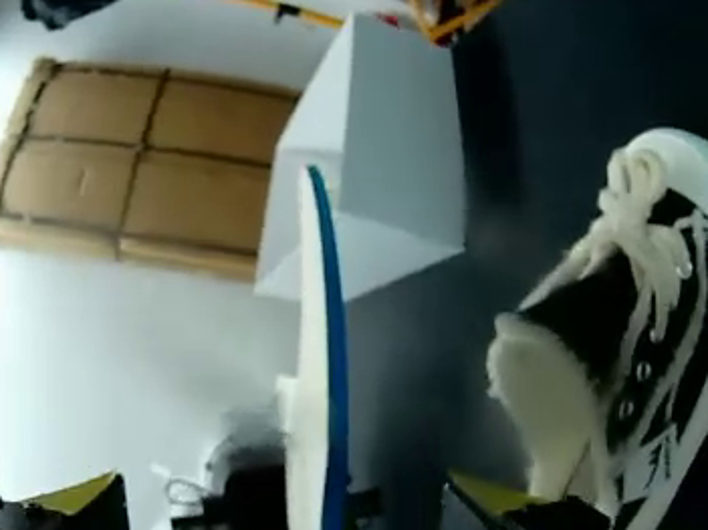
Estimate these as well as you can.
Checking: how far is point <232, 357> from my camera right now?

1.45 meters.

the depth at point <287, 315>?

1.56 meters.

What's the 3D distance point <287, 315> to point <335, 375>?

1.47 meters.

